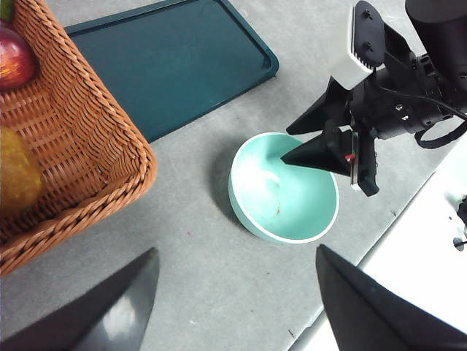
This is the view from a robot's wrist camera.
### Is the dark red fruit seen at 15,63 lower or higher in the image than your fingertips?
In the image, the dark red fruit seen at 15,63 appears higher than the fingertips.

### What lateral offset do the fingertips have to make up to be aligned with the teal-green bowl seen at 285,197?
About 55 millimeters to the right.

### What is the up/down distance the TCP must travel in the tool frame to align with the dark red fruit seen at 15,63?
You need 62 millimeters up.

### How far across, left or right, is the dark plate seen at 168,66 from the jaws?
That's 88 millimeters to the left.

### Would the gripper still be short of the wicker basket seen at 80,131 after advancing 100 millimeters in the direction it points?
Yes

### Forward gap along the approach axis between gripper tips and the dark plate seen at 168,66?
324 millimeters ahead.

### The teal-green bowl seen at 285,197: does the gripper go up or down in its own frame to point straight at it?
Move down.

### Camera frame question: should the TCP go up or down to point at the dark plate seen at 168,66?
Go up.

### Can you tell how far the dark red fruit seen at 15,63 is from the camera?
Approximately 284 millimeters.

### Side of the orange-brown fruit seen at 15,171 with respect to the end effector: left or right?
Going by the photo, left.

